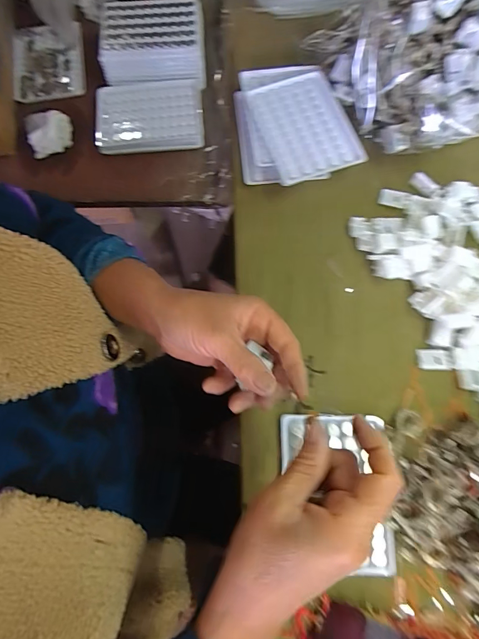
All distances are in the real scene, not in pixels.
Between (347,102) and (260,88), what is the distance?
103 mm

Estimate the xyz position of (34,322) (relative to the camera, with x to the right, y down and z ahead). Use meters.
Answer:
(-0.153, 0.002, 0.278)

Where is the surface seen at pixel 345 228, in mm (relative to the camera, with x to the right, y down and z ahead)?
(116, -100, 414)

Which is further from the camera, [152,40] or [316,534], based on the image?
[152,40]

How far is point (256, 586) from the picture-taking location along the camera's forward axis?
21.2 centimetres

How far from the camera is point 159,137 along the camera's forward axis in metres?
0.46

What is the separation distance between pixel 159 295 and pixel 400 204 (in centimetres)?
29.0

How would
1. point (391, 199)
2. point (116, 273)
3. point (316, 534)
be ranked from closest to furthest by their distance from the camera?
point (316, 534) < point (116, 273) < point (391, 199)

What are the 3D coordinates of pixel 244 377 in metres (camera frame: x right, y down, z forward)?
(0.003, 0.042, 0.275)

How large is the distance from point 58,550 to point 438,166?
52.0 centimetres

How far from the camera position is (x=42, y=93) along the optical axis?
49.6 centimetres

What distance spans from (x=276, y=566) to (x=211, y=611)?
54mm

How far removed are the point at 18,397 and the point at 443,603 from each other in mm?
388

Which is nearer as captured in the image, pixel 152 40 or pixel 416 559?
pixel 416 559

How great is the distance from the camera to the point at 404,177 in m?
0.43

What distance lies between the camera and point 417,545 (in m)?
0.34

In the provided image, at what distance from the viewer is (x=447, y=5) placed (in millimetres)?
363

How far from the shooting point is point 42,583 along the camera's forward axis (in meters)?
0.23

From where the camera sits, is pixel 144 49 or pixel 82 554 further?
pixel 144 49

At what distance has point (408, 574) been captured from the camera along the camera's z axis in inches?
13.46

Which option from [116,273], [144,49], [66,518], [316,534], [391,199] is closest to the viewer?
[316,534]

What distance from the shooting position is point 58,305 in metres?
0.29

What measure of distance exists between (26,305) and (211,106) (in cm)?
37.8
